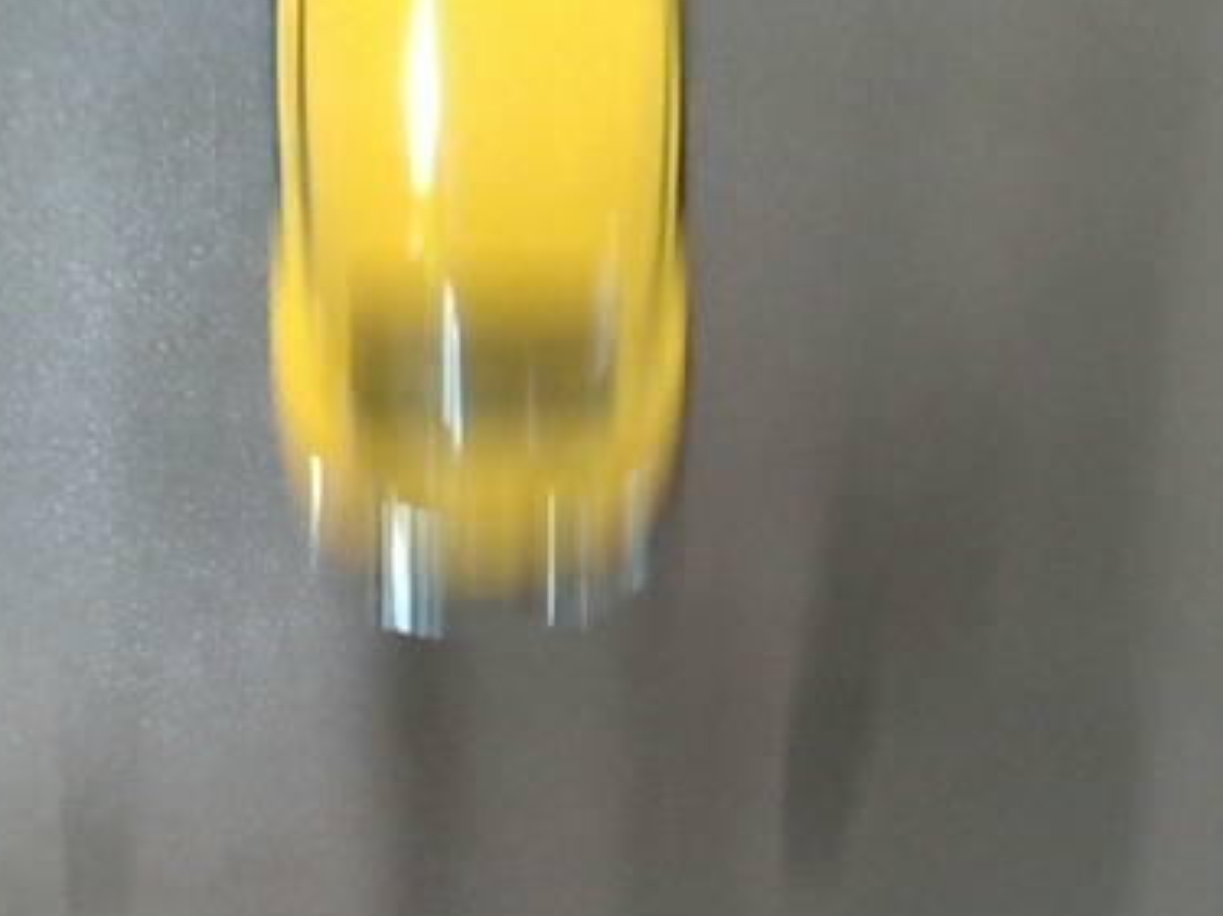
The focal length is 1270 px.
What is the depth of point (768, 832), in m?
0.166
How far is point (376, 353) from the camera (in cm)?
13.0
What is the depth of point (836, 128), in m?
0.152
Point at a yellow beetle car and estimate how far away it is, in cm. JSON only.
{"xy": [481, 249], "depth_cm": 12.5}
